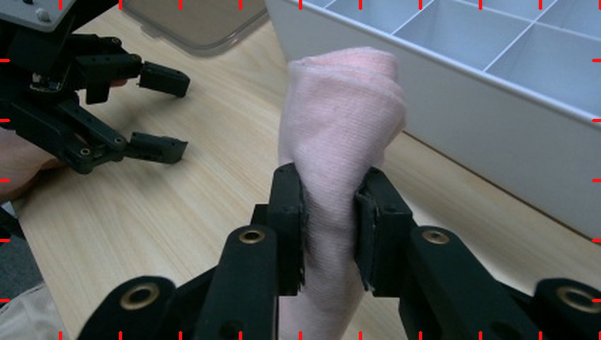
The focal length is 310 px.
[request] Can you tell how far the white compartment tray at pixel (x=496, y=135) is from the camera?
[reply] 154 millimetres
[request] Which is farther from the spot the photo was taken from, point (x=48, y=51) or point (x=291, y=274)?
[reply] Point (x=48, y=51)
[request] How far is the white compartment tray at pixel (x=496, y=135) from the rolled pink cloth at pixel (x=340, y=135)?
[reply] 113 millimetres
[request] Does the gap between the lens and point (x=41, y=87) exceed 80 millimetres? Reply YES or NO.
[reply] YES
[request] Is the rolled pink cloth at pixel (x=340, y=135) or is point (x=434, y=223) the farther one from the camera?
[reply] Point (x=434, y=223)
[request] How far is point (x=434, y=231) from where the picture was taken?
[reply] 69 millimetres
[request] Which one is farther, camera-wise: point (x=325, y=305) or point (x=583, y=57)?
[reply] Point (x=583, y=57)
